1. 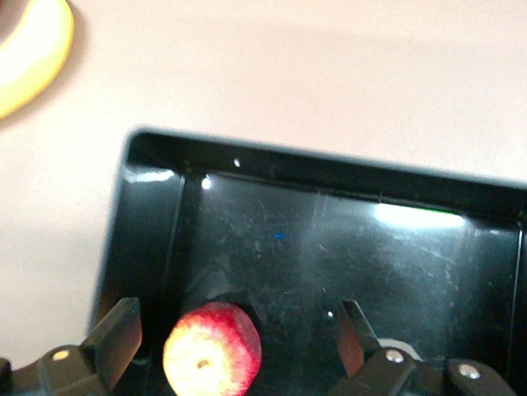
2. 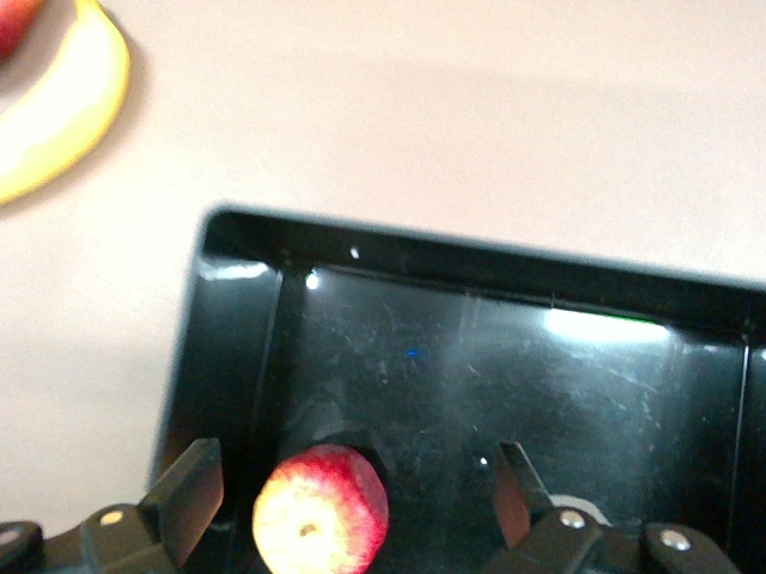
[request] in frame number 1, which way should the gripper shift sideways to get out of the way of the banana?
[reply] right
